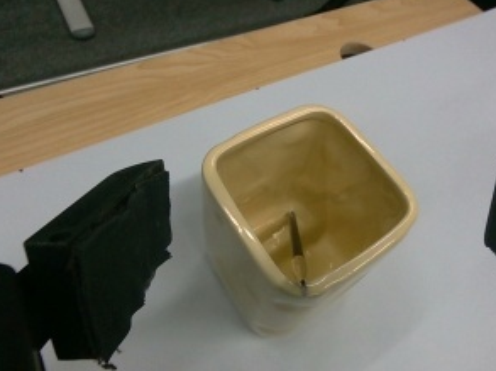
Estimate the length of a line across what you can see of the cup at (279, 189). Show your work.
Real span ≈ 8.4 cm
Endpoints: (240, 134), (348, 285)
Span in the image = √((348 - 240)² + (285 - 134)²) = 186 px
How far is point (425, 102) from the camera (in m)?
0.375
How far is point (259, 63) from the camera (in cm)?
39.3
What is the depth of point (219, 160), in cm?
17.0
